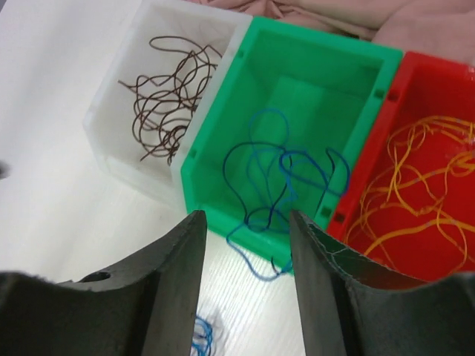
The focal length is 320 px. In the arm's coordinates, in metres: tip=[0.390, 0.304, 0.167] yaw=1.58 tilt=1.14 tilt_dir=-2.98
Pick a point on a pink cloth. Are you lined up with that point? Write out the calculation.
Pink cloth: pixel (470, 31)
Going straight down, the gripper lands at: (298, 234)
Gap right in the picture ≈ 0.132 m
Gap up in the picture ≈ 0.130 m
Picture right, in the arm's axes = (cos(yaw), sin(yaw)) = (cos(1.58), sin(1.58)) = (-0.009, 1.000)
Picture up, in the arm's axes = (-sin(yaw), cos(yaw)) = (-1.000, -0.009)
Move = gap right · picture right + gap up · picture up = 0.132 · (-0.009, 1.000) + 0.130 · (-1.000, -0.009) = (-0.131, 0.131) m
Goal = tip + move = (0.390, 0.304) + (-0.131, 0.131) = (0.259, 0.435) m
Distance to move = √((-0.131)² + 0.131²) = 0.185 m
Lined up (within 0.02 m)? 0.185 ≥ 0.02, so no
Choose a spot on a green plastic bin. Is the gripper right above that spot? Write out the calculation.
Green plastic bin: pixel (315, 74)
Going straight down, the gripper lands at: (298, 234)
Gap right in the picture ≈ 0.023 m
Gap up in the picture ≈ 0.142 m
Picture right, in the arm's axes = (cos(yaw), sin(yaw)) = (cos(1.58), sin(1.58)) = (-0.009, 1.000)
Picture up, in the arm's axes = (-sin(yaw), cos(yaw)) = (-1.000, -0.009)
Move = gap right · picture right + gap up · picture up = 0.023 · (-0.009, 1.000) + 0.142 · (-1.000, -0.009) = (-0.142, 0.022) m
Goal = tip + move = (0.390, 0.304) + (-0.142, 0.022) = (0.248, 0.326) m
Distance to move = √((-0.142)² + 0.022²) = 0.144 m
Lined up (within 0.02 m)? 0.144 ≥ 0.02, so no
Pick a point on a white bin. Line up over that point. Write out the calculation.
White bin: pixel (212, 26)
Going straight down, the gripper lands at: (298, 234)
Gap right in the picture ≈ -0.061 m
Gap up in the picture ≈ 0.183 m
Picture right, in the arm's axes = (cos(yaw), sin(yaw)) = (cos(1.58), sin(1.58)) = (-0.009, 1.000)
Picture up, in the arm's axes = (-sin(yaw), cos(yaw)) = (-1.000, -0.009)
Move = gap right · picture right + gap up · picture up = -0.061 · (-0.009, 1.000) + 0.183 · (-1.000, -0.009) = (-0.182, -0.063) m
Goal = tip + move = (0.390, 0.304) + (-0.182, -0.063) = (0.208, 0.241) m
Distance to move = √((-0.182)² + (-0.063)²) = 0.193 m
Lined up before moving (within 0.02 m)? 0.193 ≥ 0.02, so no
